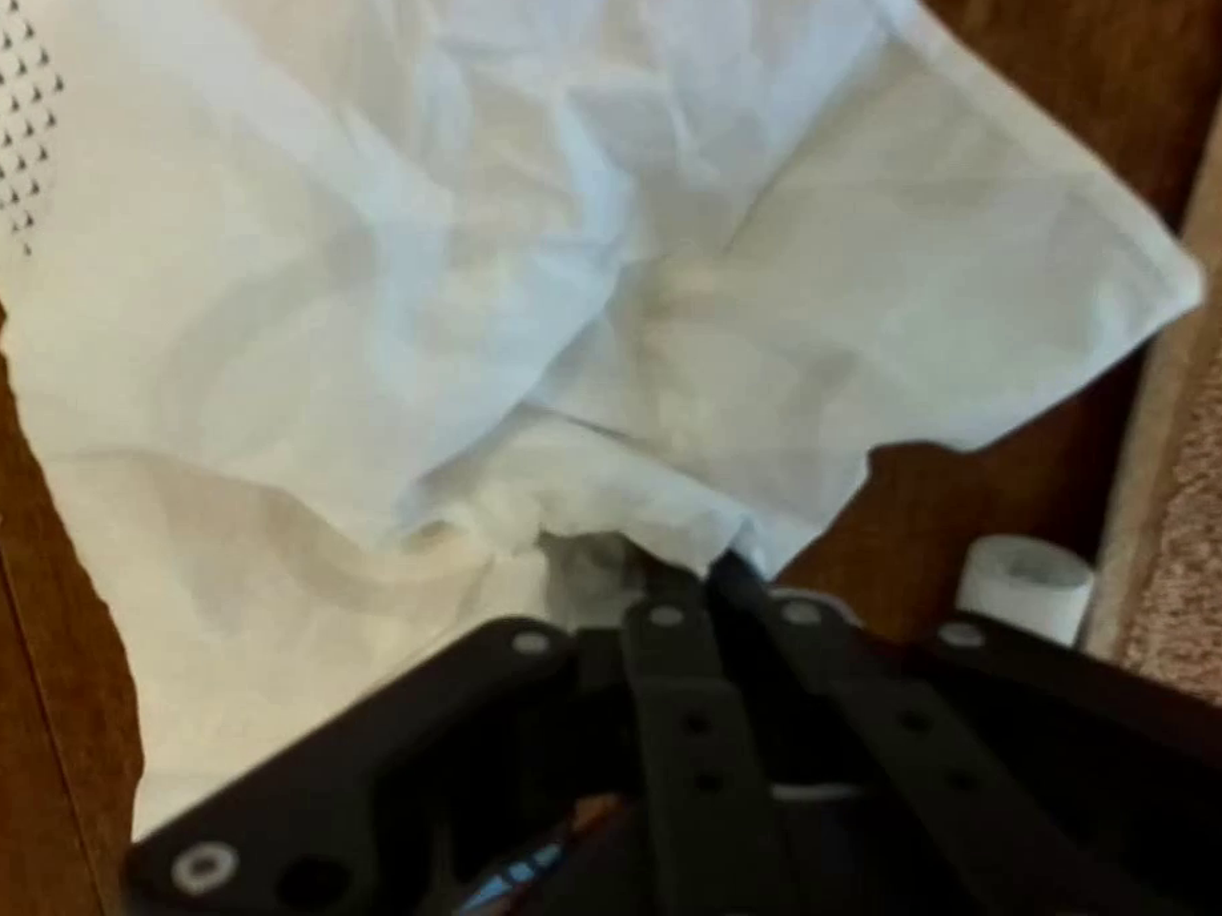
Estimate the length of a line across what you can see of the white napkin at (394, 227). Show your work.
Physical size ~ 14.3 cm
Edges: (12, 377), (929, 18)
Apparent size = sqrt((929 - 12)**2 + (377 - 18)**2) = 985 px
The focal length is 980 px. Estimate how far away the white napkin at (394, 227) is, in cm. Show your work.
Depth = focal length * physical size / apparent size = 980 * 14.3 / 985 = 14.2 cm
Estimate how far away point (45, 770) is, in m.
0.202
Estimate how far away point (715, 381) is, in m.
0.145
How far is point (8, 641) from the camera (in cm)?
19.0
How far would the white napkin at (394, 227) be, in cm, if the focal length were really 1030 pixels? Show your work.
Depth = focal length * physical size / apparent size = 1030 * 14.3 / 985 = 15.0 cm
